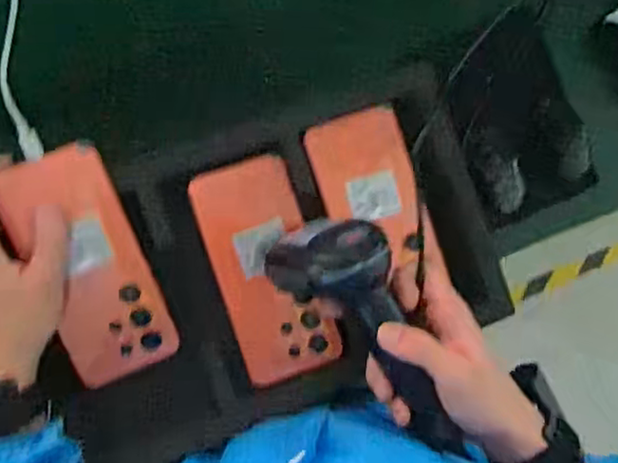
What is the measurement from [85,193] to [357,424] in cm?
25.2

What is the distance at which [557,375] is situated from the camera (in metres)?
1.615

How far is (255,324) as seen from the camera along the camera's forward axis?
1.734 feet

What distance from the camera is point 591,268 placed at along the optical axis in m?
1.594

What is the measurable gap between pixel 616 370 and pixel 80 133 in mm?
1449

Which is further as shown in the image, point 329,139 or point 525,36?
point 525,36

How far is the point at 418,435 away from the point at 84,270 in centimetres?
26.6

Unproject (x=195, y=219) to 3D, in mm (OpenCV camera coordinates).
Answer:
(-88, -9, 521)

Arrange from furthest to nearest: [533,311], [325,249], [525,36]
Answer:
[533,311]
[525,36]
[325,249]

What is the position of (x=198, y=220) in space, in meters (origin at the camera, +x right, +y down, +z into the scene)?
(-0.085, -0.008, 0.522)

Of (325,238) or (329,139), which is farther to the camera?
(329,139)

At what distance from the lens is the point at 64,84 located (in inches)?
19.14

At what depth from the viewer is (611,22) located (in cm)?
84.7

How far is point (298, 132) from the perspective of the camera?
53.2cm

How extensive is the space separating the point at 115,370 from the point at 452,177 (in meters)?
0.305

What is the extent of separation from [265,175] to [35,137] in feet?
0.550

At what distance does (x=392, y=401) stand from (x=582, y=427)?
4.385 ft

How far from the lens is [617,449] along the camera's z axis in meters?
1.572

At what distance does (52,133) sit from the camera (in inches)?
19.06

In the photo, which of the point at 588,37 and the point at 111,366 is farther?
the point at 588,37

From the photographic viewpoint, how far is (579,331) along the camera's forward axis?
1.600 m

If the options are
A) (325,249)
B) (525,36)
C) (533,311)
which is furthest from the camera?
(533,311)

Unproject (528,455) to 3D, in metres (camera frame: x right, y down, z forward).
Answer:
(0.138, 0.141, 0.421)
